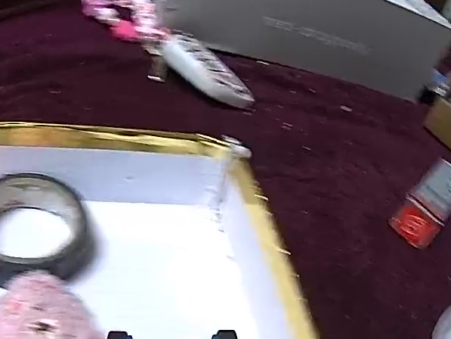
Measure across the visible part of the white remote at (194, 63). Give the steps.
True size ≈ 8.3 cm
Edge pixels: (164, 38), (250, 108)
Size in the image = √((250 − 164)² + (108 − 38)²) = 111 px
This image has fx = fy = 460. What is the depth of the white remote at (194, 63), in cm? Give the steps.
Distance = focal length × true size / size in the image = 460 × 8.3 / 111 = 34.4 cm
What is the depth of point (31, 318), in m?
0.16
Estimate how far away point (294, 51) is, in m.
0.39
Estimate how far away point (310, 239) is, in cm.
26.2
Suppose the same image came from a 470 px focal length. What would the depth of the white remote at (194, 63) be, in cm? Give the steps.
Distance = focal length × true size / size in the image = 470 × 8.3 / 111 = 35.1 cm
